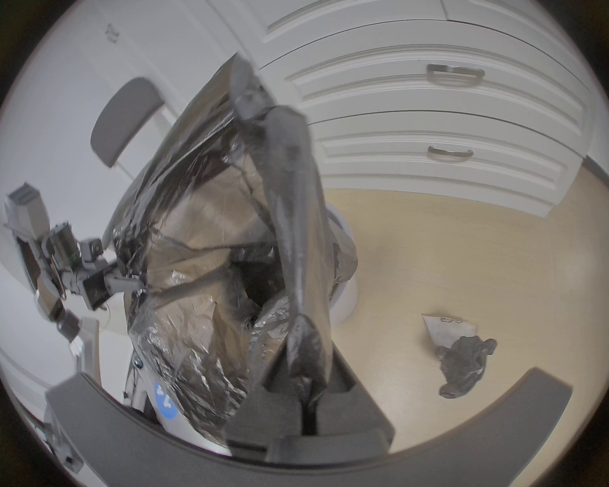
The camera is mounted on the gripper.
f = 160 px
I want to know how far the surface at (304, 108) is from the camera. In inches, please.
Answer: 13.3
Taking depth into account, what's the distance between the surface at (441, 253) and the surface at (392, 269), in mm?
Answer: 137
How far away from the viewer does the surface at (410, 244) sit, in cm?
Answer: 38.5
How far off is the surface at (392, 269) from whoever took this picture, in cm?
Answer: 38.0
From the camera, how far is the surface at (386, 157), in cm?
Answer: 37.7
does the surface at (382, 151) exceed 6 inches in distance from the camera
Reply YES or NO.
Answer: YES
